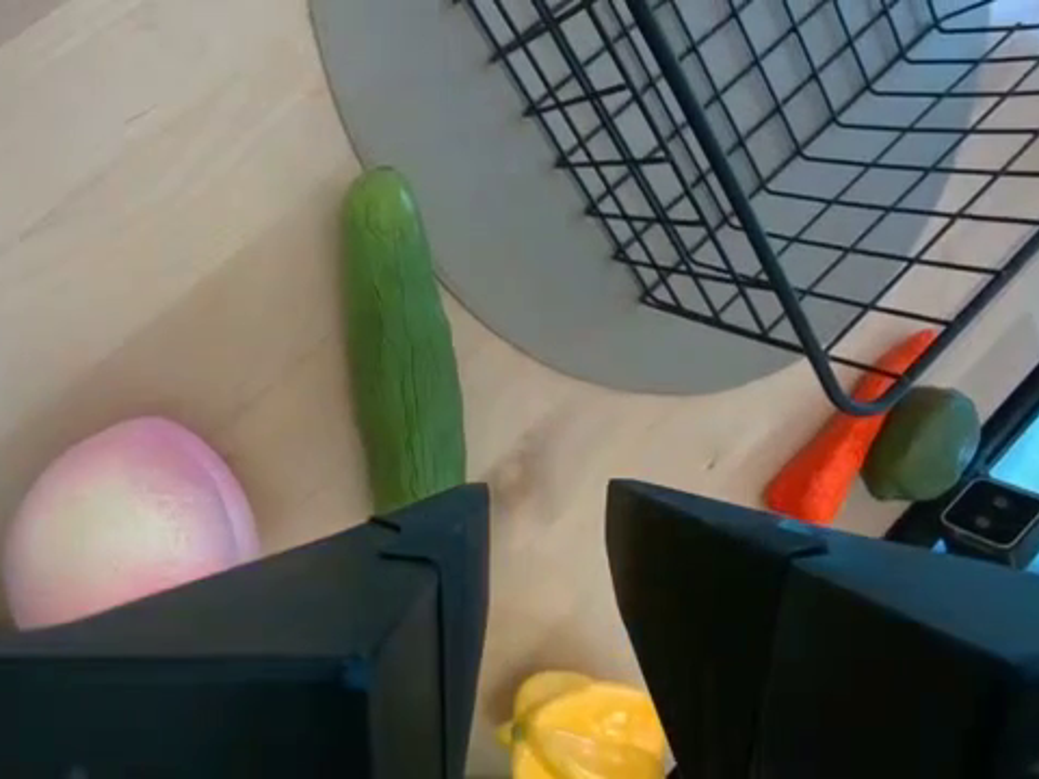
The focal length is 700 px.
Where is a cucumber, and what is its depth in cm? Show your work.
Position in the image: (405, 377)
Edge pixels: (346, 346), (449, 329)
Size in the image = √((449 - 346)² + (346 - 329)²) = 104 px
Physical size ≈ 4.0 cm
Distance = focal length · physical size / size in the image = 700 · 4.0 / 104 = 26.9 cm
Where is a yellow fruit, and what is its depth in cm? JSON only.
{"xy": [583, 734], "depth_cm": 32.1}
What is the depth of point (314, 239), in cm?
27.5
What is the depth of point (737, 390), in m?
0.39
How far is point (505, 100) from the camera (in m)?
0.30
